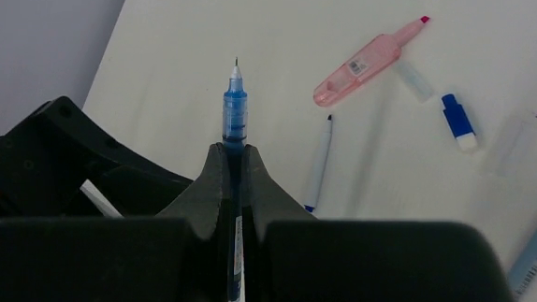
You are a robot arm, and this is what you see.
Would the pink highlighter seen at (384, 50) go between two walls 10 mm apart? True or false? False
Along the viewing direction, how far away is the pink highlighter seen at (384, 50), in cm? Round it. About 31 cm from the camera.
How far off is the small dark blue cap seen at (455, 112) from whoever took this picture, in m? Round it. Roughly 0.26 m from the viewpoint.
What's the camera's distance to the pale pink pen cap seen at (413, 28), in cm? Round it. 30 cm.
